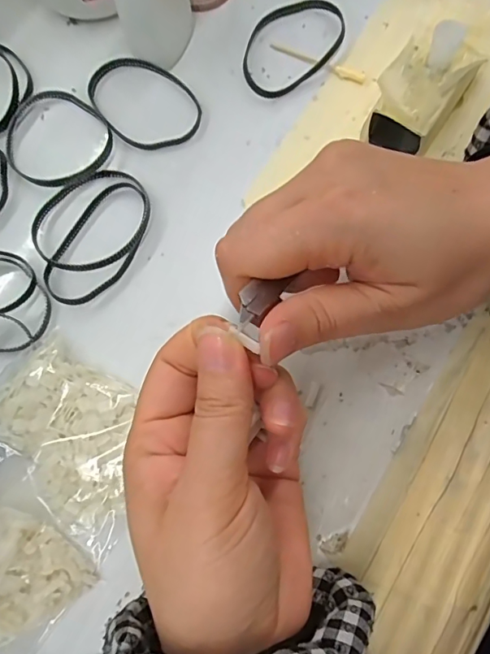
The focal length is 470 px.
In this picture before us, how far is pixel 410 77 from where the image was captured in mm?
240

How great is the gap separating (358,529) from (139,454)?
0.365ft

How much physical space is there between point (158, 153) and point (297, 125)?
8.0cm

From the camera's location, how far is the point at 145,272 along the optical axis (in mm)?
259

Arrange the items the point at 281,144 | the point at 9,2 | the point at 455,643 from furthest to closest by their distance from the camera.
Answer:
the point at 9,2
the point at 281,144
the point at 455,643

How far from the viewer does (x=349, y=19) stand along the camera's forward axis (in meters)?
0.292

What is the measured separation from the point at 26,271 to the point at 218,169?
11.7 cm

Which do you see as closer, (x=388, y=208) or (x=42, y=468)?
(x=388, y=208)

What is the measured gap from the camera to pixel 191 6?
0.299 m

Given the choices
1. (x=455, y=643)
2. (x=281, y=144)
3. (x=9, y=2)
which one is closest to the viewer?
(x=455, y=643)

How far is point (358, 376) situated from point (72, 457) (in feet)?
0.472

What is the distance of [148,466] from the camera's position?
6.54 inches

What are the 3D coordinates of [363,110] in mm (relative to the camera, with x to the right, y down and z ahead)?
(69, -121, 276)

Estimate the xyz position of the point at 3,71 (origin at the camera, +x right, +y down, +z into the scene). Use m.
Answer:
(-0.135, -0.142, 0.294)

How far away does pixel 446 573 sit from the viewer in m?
0.193

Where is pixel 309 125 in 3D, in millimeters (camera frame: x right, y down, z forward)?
(38, -112, 277)

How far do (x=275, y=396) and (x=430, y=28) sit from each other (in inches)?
8.34

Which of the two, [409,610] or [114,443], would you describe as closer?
[409,610]

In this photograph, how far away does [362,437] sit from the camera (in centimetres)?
22.2

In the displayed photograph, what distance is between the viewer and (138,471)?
0.166m

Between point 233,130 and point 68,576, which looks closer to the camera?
point 68,576

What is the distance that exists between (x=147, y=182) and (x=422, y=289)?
0.171 meters

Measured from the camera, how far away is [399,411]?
22.4 cm
